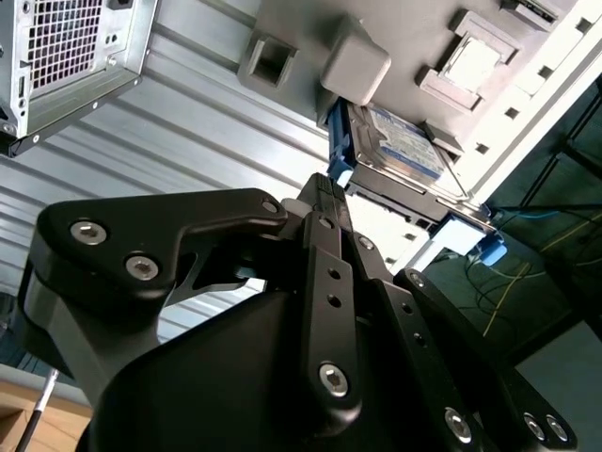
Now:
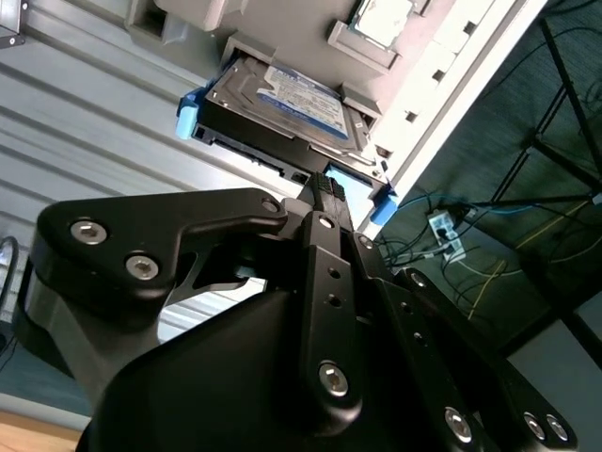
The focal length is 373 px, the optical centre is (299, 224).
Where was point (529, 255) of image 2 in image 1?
[553, 258]
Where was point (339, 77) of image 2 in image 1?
[422, 115]
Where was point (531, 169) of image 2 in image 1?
[560, 173]
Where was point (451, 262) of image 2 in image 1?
[475, 263]
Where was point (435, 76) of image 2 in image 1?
[508, 113]
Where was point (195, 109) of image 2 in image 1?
[352, 172]
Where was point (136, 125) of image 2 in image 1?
[231, 152]
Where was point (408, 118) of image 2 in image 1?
[479, 149]
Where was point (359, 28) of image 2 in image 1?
[449, 76]
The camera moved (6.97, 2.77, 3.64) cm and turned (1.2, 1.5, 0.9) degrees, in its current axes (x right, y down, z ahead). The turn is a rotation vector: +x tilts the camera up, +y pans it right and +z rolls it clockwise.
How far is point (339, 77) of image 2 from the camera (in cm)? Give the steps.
Match in image 1: (422, 115)
Lens distortion: small
Corrected for the turn = (422, 115) rotated by (-1.2, -1.5, -0.9) degrees = (409, 122)
Parallax in x = 409 − 339 = 70 px
Pixels from centre = 409 − 299 = 110 px
Depth = (focal length × move right − pixels from centre × move ahead) ÷ parallax = (373 × 6.97 − 110 × 3.64) ÷ 70 = (2599.81 − 400.4) ÷ 70 = 2199.41 ÷ 70 = 31.4 cm
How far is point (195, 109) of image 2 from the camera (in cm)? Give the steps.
Match in image 1: (352, 172)
Lens distortion: small
Corrected for the turn = (352, 172) rotated by (-1.2, -1.5, -0.9) degrees = (341, 179)
Parallax in x = 341 − 195 = 146 px
Pixels from centre = 341 − 299 = 42 px
Depth = (focal length × move right − pixels from centre × move ahead) ÷ parallax = (373 × 6.97 − 42 × 3.64) ÷ 146 = (2599.81 − 152.88) ÷ 146 = 2446.93 ÷ 146 = 16.8 cm
